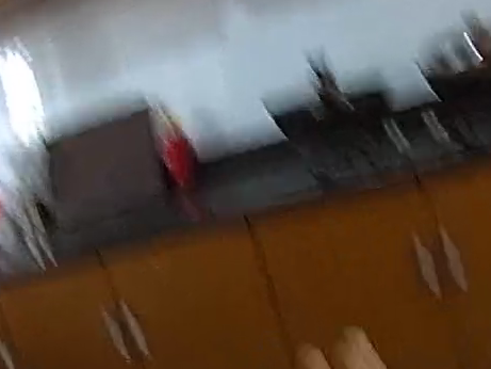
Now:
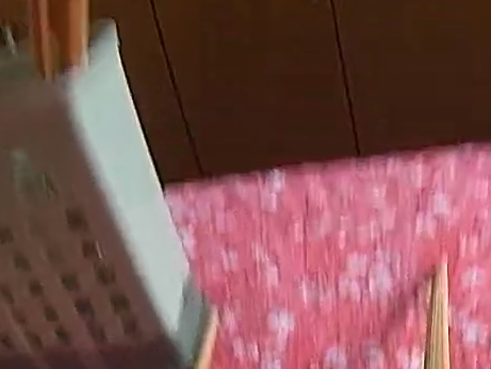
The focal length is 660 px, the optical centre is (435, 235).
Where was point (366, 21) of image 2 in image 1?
[482, 311]
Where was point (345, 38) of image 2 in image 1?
[463, 328]
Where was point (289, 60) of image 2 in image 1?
[409, 351]
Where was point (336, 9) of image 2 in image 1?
[452, 300]
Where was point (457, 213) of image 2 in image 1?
out of view
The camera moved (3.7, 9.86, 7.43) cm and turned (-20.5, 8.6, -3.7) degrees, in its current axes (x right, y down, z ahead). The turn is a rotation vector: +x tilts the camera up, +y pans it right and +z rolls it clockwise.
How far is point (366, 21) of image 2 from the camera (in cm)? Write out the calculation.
Same point in image 1: (482, 311)
Lens distortion: too large to triangulate
Estimated depth ≈ 131.4 cm
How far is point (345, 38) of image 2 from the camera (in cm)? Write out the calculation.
Same point in image 1: (463, 328)
Lens distortion: too large to triangulate
Estimated depth ≈ 133.0 cm
